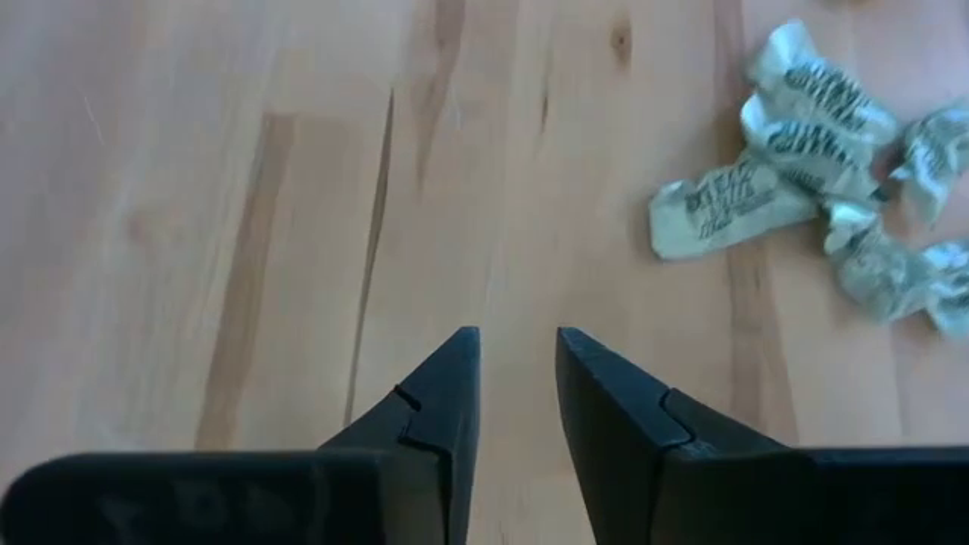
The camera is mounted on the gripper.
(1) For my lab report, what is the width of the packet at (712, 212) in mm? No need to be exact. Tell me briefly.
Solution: Something like 25 millimeters.
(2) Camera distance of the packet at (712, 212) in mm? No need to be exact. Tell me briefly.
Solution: 163 millimeters or so.
